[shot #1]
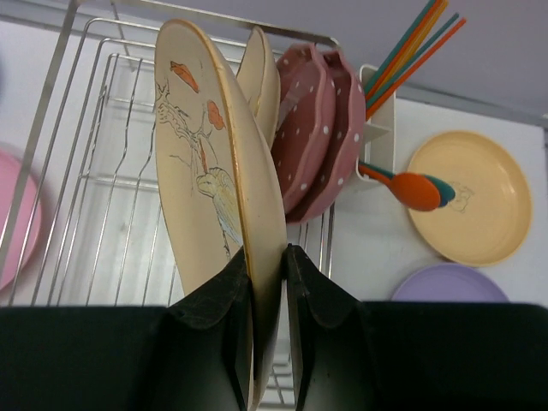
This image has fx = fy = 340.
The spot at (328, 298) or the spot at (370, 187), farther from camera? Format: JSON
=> {"answer": "spot at (370, 187)"}
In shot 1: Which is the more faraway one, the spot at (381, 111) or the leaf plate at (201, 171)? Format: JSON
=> {"answer": "spot at (381, 111)"}
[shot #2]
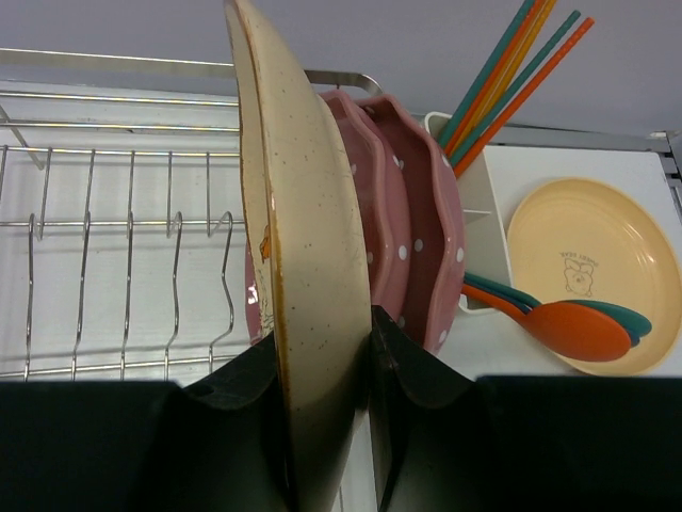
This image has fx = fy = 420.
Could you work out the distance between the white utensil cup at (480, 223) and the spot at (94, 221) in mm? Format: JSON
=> {"answer_mm": 296}
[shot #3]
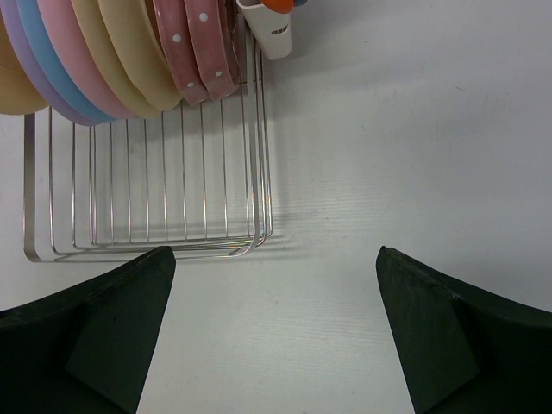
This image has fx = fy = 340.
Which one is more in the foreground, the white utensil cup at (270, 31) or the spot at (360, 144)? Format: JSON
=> {"answer": "white utensil cup at (270, 31)"}
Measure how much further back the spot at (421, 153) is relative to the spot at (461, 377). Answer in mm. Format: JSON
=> {"answer_mm": 294}
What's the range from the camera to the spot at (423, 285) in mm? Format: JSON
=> {"answer_mm": 99}
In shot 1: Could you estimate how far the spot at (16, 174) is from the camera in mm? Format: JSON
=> {"answer_mm": 410}
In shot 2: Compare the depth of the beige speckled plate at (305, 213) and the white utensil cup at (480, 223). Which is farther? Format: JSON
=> {"answer": "white utensil cup"}
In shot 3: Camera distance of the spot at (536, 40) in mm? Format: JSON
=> {"answer_mm": 345}
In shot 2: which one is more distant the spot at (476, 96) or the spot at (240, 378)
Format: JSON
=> {"answer": "spot at (476, 96)"}
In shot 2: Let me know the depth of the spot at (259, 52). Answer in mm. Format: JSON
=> {"answer_mm": 102}
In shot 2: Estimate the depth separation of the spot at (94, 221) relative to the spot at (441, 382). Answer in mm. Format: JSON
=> {"answer_mm": 259}
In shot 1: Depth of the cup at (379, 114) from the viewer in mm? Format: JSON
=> {"answer_mm": 375}
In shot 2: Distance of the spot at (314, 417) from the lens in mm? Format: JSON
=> {"answer_mm": 94}
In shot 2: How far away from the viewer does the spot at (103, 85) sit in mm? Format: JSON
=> {"answer_mm": 352}
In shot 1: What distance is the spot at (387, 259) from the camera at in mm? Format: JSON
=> {"answer_mm": 463}
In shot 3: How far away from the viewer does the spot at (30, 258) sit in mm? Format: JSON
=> {"answer_mm": 415}
